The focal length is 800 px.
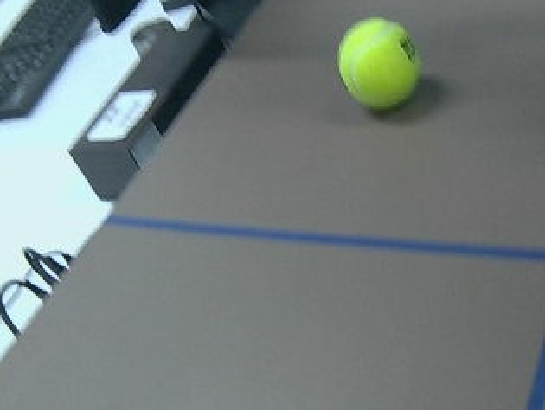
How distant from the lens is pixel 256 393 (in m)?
0.509

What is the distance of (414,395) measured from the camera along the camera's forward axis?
465 mm

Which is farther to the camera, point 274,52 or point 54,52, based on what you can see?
point 54,52

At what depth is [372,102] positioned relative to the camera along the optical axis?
2.228 ft

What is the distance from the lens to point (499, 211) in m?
0.557

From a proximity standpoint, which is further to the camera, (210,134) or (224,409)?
(210,134)

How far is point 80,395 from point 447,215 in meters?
0.286

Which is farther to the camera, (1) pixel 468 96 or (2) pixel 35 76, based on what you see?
(2) pixel 35 76

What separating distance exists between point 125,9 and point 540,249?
59.1 cm

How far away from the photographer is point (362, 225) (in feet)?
1.952

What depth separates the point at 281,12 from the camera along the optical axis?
0.891m

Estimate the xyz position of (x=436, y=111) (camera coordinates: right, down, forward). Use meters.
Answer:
(0.137, -0.078, 0.672)

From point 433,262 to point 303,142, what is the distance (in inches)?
7.90

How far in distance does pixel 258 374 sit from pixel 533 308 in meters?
0.182

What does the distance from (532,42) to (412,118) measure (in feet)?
0.437

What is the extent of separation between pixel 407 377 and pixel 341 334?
0.061m

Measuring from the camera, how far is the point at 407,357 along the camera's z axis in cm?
48.8

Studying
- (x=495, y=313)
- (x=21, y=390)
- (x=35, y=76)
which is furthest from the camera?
(x=35, y=76)

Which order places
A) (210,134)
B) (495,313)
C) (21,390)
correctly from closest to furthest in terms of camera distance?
(495,313)
(21,390)
(210,134)

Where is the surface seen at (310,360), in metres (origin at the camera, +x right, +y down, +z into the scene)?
(0.024, 0.100, 0.513)

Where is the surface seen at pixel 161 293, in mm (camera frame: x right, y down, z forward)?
(-82, 67, 613)

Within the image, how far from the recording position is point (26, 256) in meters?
0.748

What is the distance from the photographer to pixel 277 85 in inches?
30.86
